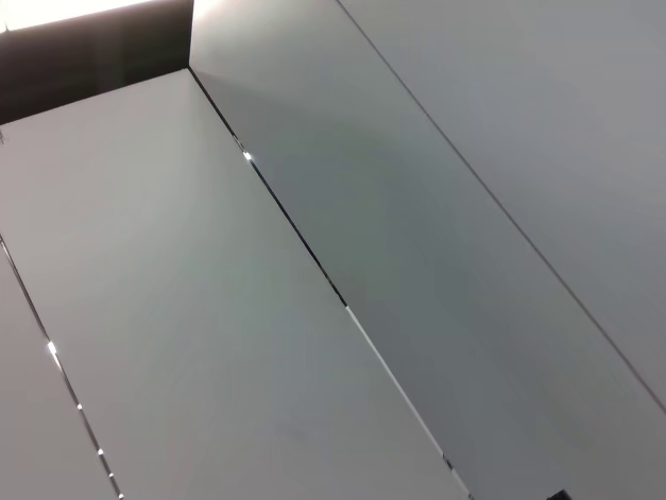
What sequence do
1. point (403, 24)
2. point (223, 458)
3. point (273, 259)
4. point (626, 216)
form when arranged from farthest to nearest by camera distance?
point (273, 259) → point (223, 458) → point (403, 24) → point (626, 216)

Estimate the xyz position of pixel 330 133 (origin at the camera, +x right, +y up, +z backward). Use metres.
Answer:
(-0.003, 0.154, -0.849)

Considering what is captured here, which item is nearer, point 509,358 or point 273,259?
point 509,358

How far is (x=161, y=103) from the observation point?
1.116 m

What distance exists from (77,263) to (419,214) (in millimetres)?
514

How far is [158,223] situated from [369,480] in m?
0.494

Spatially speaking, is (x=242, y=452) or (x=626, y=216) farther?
(x=242, y=452)

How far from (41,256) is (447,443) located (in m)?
0.637

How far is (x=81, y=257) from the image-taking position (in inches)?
37.51

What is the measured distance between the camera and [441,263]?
76.0 centimetres

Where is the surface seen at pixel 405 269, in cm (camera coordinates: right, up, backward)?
(9.3, -2.5, -82.6)

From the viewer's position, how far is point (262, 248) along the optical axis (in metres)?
1.015

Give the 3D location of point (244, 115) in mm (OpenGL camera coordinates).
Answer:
(-142, 217, -1038)

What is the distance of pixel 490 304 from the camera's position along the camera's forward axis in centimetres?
71.6

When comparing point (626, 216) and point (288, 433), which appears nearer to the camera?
point (626, 216)

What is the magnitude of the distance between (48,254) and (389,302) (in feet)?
1.636

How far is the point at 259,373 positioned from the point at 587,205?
530 mm

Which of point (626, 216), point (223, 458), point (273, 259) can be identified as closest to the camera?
point (626, 216)

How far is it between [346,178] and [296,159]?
0.123m

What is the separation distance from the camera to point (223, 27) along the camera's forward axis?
0.996 metres

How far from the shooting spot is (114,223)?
38.93 inches

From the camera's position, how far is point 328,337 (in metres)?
0.966

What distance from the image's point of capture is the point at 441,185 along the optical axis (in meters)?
0.707
